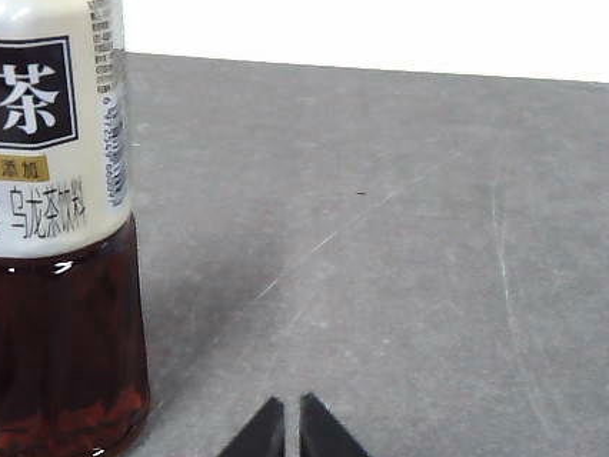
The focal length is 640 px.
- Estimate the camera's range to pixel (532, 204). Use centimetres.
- 46.6 centimetres.
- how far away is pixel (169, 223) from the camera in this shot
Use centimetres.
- 40.4 centimetres.
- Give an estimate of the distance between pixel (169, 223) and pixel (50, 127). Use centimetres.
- 23.6 centimetres.
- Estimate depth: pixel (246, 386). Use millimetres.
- 288 millimetres.
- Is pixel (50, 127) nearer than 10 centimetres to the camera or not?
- No.
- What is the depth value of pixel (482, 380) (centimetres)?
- 30.4 centimetres.
